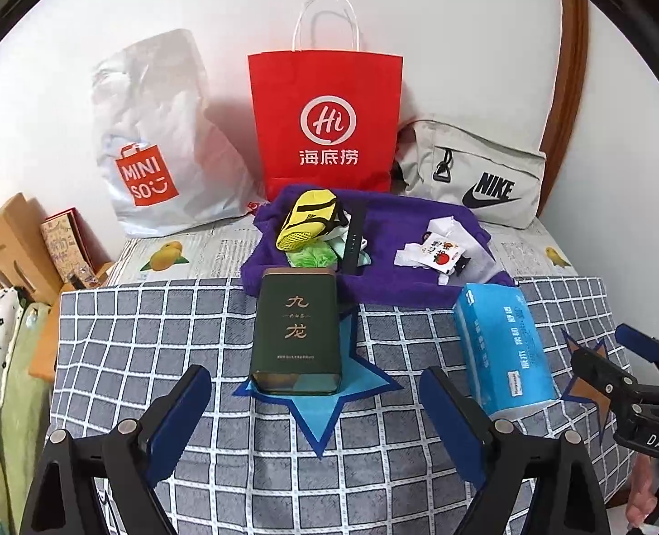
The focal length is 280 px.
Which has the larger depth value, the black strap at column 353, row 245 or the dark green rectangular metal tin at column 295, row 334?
the black strap

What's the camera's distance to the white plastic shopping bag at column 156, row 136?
284 millimeters

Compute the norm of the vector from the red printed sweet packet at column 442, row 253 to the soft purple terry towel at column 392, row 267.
75 millimeters

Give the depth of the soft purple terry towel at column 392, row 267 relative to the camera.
379 millimeters

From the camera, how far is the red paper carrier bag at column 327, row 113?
381 millimeters

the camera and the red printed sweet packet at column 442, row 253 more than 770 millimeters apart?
no

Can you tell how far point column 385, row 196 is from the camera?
463 millimeters

